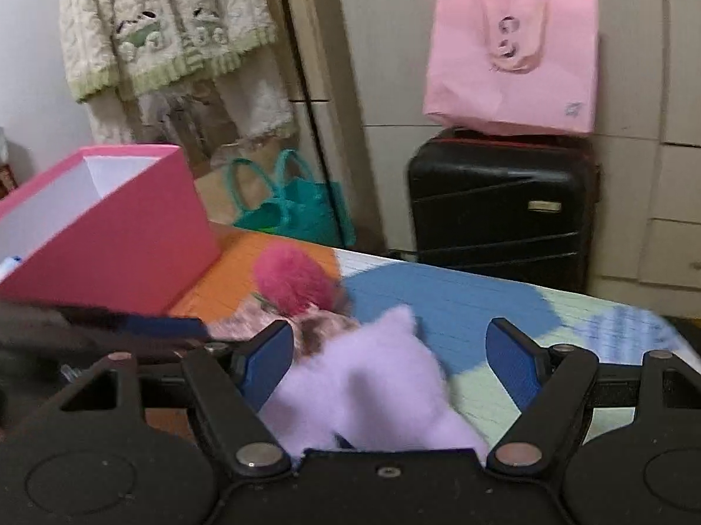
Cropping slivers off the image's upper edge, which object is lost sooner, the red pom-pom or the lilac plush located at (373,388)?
the red pom-pom

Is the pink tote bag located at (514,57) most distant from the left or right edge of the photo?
left

